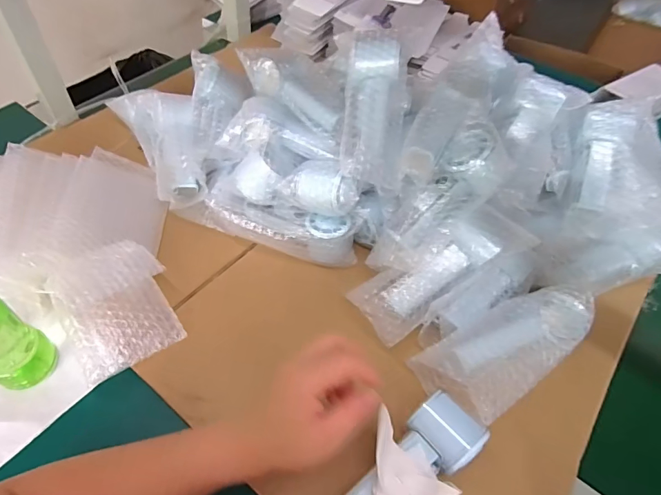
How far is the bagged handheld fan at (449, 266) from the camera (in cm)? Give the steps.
Edges: (368, 321), (512, 221)
Actual span: about 19.6 cm
Span in the image = sqrt((512 - 368)^2 + (321 - 221)^2) = 175 px
Focal length: about 410 px
Depth = focal length * actual span / span in the image = 410 * 19.6 / 175 = 45.9 cm
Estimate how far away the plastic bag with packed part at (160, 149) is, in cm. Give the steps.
Edges: (137, 91), (198, 200)
Actual span: about 19.1 cm
Span in the image = sqrt((198 - 137)^2 + (200 - 91)^2) = 125 px
Depth = focal length * actual span / span in the image = 410 * 19.1 / 125 = 62.6 cm
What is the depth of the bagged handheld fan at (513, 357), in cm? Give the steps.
Edges: (451, 396), (591, 297)
Actual span: about 18.2 cm
Span in the image = sqrt((591 - 451)^2 + (396 - 297)^2) = 171 px
Depth = focal length * actual span / span in the image = 410 * 18.2 / 171 = 43.6 cm
